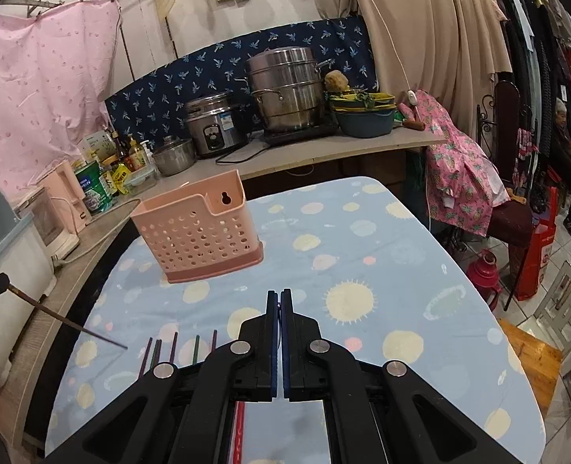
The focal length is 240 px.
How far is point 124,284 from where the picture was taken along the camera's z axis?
1.427ft

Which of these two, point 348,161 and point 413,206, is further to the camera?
point 413,206

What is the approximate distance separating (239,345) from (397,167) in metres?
0.94

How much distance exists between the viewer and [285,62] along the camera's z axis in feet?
2.30

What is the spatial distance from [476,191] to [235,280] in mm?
945

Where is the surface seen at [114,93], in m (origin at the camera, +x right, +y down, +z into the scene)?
(-0.931, -0.771, 0.946)

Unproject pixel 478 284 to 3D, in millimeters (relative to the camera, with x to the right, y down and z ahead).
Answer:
(739, 192, 708)

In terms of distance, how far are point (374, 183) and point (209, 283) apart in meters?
0.43

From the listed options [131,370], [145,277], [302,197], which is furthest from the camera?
[302,197]

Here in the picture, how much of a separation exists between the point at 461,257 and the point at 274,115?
1.23m

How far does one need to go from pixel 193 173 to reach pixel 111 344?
2.276ft

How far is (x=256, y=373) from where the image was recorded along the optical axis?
6.7 cm

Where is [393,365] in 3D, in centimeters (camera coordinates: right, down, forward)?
(3.3, 4.1, 6.2)

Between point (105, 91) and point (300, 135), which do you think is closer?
point (300, 135)

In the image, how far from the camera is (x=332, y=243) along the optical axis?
40.1 cm

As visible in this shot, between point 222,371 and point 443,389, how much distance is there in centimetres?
23.7

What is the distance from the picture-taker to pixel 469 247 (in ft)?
3.76

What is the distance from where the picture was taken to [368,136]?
0.78m

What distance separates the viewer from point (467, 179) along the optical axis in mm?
754

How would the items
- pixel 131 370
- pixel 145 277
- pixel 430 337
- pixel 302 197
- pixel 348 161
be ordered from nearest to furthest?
pixel 430 337 < pixel 131 370 < pixel 145 277 < pixel 302 197 < pixel 348 161

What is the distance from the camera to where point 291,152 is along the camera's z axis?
0.78 m

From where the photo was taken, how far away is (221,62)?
962mm

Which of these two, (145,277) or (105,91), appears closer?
(145,277)
